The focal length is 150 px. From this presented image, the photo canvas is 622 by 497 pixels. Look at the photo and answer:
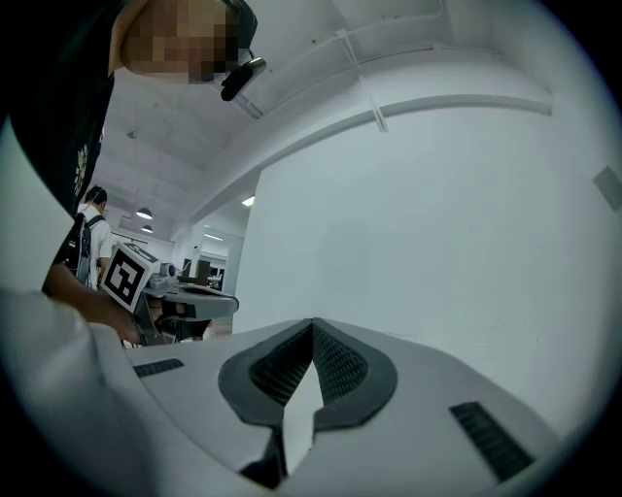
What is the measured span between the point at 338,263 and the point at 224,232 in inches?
179.90

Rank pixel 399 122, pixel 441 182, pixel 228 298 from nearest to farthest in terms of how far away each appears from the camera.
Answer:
pixel 228 298 < pixel 441 182 < pixel 399 122

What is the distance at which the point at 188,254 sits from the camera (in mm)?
3350

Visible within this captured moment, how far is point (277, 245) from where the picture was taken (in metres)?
0.843

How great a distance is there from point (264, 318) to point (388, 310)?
0.650 metres

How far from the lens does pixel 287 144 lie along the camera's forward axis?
0.981 metres

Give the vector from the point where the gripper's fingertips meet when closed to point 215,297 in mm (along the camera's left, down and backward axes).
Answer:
(131, 21, -73)

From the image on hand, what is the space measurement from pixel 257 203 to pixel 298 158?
472 millimetres

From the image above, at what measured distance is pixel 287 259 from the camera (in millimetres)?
770

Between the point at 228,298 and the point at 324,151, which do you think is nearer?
the point at 228,298

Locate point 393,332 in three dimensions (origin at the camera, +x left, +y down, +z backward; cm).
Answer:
(-27.5, 29.6, -41.9)

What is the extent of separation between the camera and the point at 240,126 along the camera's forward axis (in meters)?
2.027

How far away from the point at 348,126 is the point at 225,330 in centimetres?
357.1

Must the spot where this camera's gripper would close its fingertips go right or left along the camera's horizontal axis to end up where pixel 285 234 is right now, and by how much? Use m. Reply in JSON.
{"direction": "left", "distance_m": 0.148}

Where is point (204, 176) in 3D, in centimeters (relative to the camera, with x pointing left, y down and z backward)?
(265.1, -171.8, -292.3)

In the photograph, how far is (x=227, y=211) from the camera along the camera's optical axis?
13.197 ft

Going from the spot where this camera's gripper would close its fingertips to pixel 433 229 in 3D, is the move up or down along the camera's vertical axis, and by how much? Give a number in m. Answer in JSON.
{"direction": "up", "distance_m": 0.110}

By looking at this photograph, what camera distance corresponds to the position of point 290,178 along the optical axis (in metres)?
0.938

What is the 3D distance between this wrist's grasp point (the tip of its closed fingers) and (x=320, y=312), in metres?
0.540

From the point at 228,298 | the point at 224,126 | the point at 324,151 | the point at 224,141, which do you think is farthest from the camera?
the point at 224,141

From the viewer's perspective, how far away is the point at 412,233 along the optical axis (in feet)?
1.528

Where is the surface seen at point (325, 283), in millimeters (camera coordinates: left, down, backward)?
(-55, 164, -615)

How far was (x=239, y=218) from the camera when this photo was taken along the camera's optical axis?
436.1cm

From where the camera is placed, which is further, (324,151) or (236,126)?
(236,126)

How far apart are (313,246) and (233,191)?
4.927 feet

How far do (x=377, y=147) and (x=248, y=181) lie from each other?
1.289 meters

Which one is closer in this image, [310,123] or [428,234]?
[428,234]
